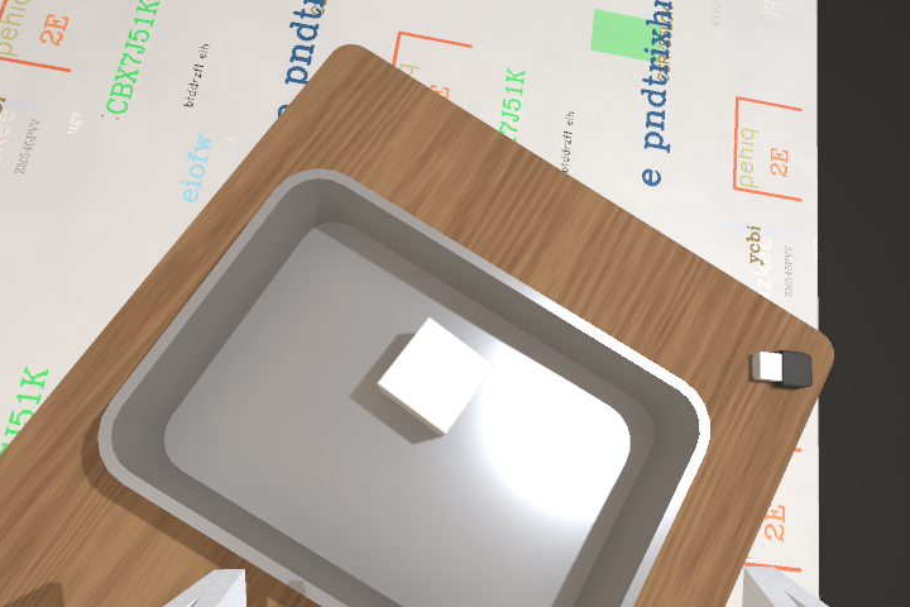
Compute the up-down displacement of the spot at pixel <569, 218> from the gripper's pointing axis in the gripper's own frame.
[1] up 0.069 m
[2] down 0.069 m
[1]
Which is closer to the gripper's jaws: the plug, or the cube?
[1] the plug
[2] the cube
[2]
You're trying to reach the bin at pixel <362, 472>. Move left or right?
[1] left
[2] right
[1]
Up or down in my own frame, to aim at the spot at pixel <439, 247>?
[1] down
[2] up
[2]
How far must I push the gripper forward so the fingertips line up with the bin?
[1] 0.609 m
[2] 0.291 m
[2]
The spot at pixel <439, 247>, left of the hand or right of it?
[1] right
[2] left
[2]
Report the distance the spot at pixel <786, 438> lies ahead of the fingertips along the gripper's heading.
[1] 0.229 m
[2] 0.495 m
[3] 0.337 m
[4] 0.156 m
[3]
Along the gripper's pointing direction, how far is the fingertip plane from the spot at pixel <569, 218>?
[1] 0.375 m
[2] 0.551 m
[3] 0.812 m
[1]
